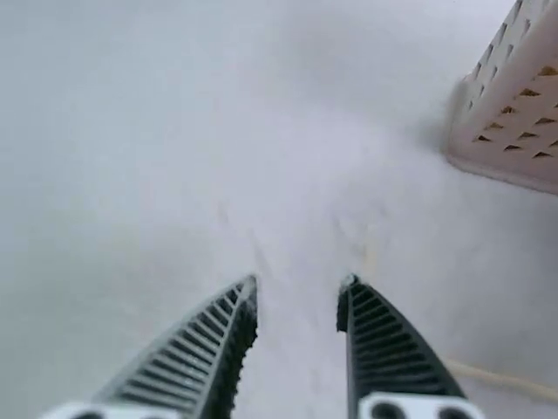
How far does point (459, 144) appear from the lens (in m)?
0.21

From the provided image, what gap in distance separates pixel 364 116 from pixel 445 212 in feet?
0.22

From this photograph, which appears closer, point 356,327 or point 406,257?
point 356,327

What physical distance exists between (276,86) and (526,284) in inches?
6.74

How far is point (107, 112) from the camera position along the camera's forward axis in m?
0.24

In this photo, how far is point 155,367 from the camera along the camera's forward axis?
0.09 meters

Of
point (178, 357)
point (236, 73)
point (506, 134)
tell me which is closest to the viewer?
point (178, 357)

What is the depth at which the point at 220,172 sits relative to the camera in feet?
0.73

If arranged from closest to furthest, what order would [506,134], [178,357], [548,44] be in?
[178,357] < [548,44] < [506,134]

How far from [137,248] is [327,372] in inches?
4.76

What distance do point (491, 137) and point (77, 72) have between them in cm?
23.5

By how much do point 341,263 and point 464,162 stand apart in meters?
0.09

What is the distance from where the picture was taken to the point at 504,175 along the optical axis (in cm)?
21.3

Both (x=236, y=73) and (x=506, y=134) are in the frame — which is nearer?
(x=506, y=134)

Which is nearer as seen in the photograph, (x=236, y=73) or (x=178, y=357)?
(x=178, y=357)

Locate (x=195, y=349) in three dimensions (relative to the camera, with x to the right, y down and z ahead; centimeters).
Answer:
(-1.9, 3.6, 10.0)

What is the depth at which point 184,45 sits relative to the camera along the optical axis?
24.2cm

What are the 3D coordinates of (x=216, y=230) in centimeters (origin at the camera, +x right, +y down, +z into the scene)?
(-2.9, 1.4, 21.8)

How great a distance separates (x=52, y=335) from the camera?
8.45 inches

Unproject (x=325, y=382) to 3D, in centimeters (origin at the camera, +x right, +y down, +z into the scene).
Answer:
(2.8, 9.0, 20.1)

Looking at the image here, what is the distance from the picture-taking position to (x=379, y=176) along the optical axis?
0.22m

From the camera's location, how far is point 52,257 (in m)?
0.22

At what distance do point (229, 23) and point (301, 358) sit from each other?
0.649 feet
